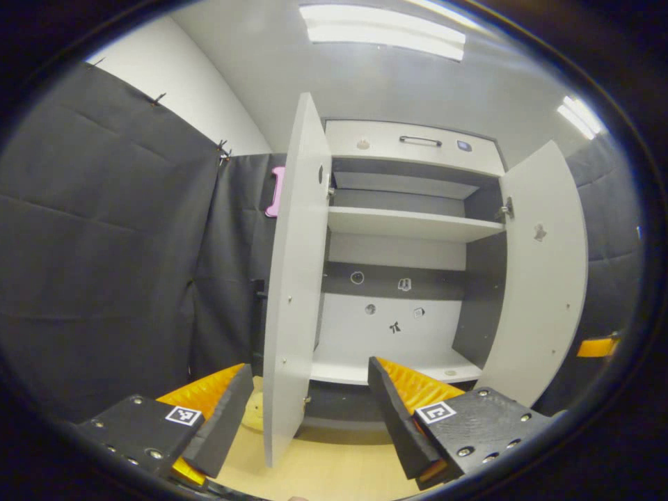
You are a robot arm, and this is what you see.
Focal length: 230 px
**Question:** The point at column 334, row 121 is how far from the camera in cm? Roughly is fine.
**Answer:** 53 cm

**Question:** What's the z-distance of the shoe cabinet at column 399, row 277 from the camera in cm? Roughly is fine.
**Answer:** 70 cm

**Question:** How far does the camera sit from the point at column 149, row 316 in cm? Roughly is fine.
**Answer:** 76 cm

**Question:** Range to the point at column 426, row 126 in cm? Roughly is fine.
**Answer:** 52 cm

